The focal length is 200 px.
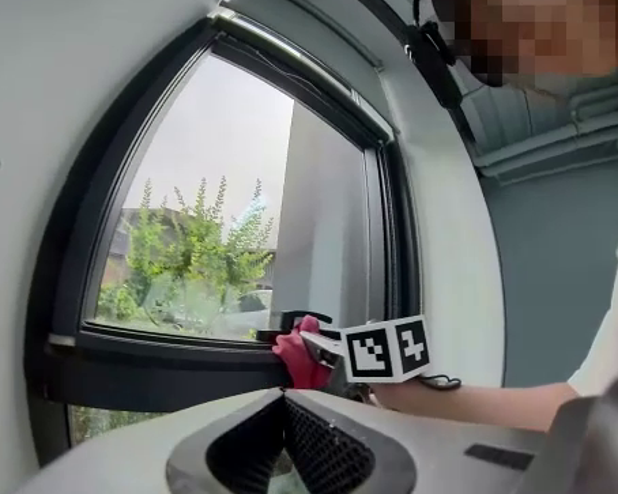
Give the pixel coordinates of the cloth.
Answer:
(297, 355)

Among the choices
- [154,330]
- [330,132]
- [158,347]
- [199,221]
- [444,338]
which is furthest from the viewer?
[330,132]

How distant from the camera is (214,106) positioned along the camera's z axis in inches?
17.37

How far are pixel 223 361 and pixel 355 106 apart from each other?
0.82 metres

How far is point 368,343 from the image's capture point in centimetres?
20.1

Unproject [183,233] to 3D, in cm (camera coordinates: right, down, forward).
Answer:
(-22.5, -3.2, 33.3)

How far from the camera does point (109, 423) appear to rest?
0.16m

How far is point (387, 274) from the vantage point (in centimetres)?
59.7

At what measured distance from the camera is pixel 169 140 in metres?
0.35

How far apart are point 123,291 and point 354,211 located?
0.73 metres

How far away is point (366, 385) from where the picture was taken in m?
0.22

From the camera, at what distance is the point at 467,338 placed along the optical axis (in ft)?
1.41

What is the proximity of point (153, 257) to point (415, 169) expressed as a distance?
0.83 meters

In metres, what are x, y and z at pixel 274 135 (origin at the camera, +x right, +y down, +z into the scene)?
(-0.090, -0.318, 0.557)

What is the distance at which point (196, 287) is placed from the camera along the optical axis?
326mm

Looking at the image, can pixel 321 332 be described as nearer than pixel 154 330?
No

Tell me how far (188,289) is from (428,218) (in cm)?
68.8

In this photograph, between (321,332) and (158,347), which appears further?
(321,332)
